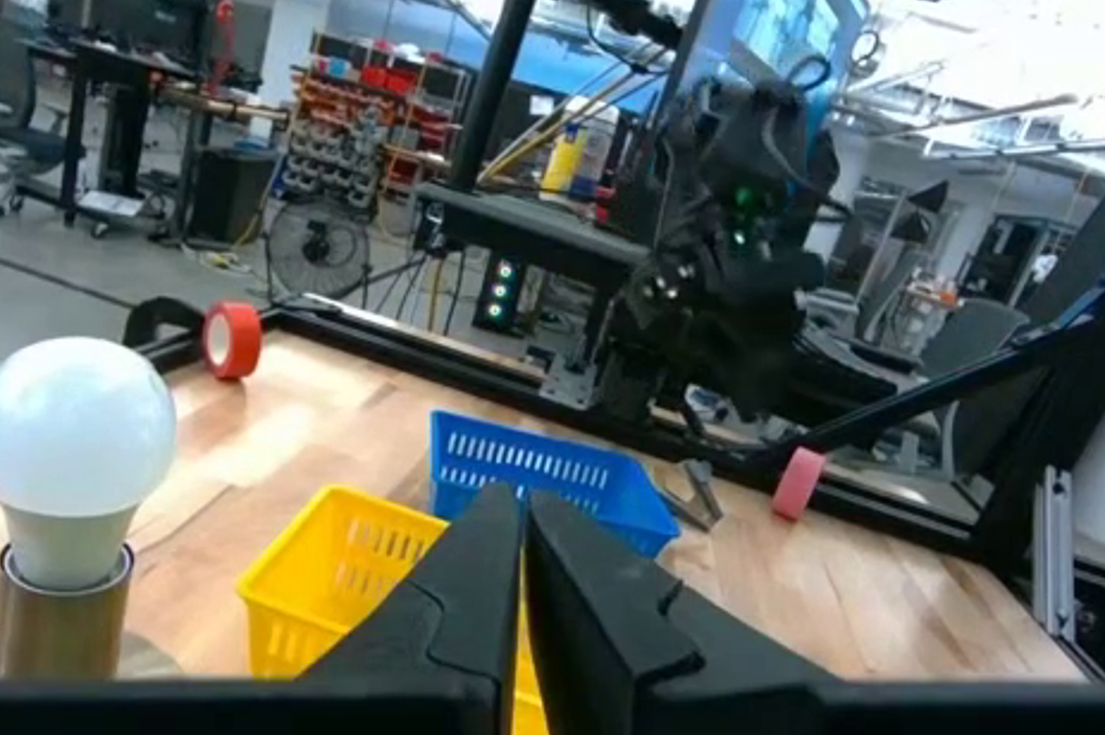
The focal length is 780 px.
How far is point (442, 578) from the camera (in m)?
0.077
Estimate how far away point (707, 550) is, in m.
0.593
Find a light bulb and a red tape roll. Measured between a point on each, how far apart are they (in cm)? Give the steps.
Light bulb: at (70, 423), depth ≈ 20.8 cm
Red tape roll: at (235, 330), depth ≈ 64.1 cm
Gap in the image plane ≈ 9.4 cm
Depth gap = 64.1 - 20.8 = 43.3 cm
Total distance = √(gap in the image plane² + depth gap²) = √(9.4² + 43.3²) = 44.3 cm
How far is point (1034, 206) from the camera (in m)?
3.267
